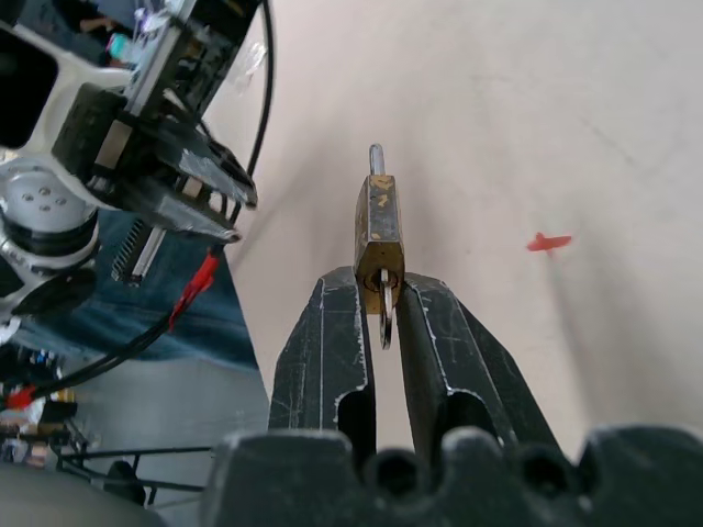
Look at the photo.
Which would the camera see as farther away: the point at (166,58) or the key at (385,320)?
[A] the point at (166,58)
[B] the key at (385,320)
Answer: A
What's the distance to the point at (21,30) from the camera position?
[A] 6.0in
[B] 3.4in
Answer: A
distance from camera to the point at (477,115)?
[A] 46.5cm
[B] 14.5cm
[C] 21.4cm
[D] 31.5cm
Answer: C
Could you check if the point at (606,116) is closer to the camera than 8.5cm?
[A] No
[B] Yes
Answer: A
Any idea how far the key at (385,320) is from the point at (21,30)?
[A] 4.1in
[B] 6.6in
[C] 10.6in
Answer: B
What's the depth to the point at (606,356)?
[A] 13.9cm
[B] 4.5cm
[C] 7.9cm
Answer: A
